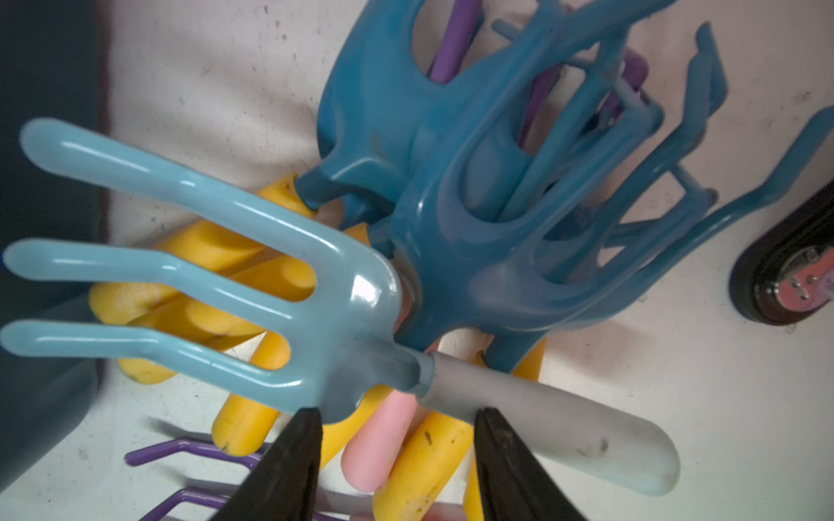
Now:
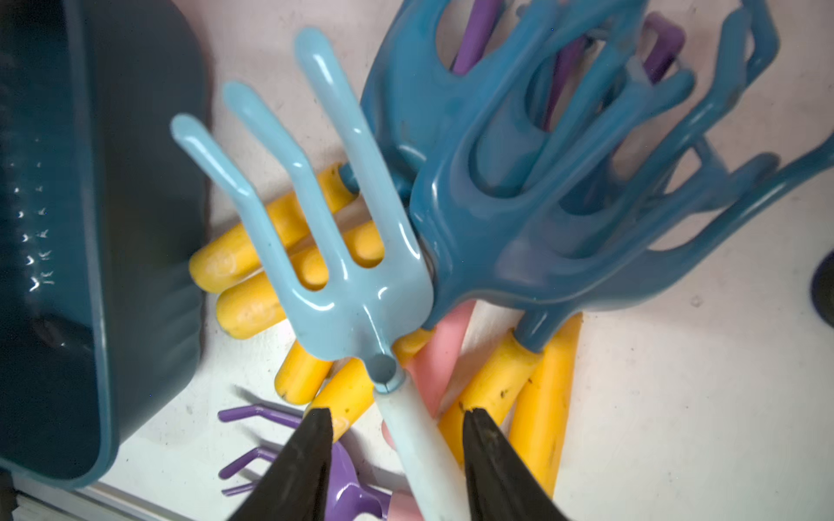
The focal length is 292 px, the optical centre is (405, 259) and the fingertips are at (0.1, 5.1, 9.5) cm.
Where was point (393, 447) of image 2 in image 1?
[349, 475]
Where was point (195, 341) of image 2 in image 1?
[89, 369]
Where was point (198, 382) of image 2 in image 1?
[95, 418]
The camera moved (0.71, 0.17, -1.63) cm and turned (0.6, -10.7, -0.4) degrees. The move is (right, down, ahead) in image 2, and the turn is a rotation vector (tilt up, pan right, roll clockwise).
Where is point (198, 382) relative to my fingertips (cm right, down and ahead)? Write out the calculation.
Match in image 1: (95, 418)
Lens distortion: small
Corrected for the turn = (95, 418) rotated by (-0.6, 10.7, 0.4) degrees = (191, 396)
Disparity in y = 396 - 382 = 14 px
Pixels from centre = 396 - 259 = 137 px
Depth = (focal length × move down - pixels from centre × move ahead) / disparity = (292 × 0.17 - 137 × (-1.63)) / 14 = (49.64 - (-223.31)) / 14 = 272.95 / 14 = 19.5 cm
Right of the camera ≈ -13.8 cm
Down from the camera ≈ 7.7 cm
Offset = (right, down, depth) - fingertips = (-13.8, 7.7, 19.5) - (0.1, 5.1, 9.5) = (-13.9, 2.6, 10.0) cm
Is that point where the fingertips would close? no
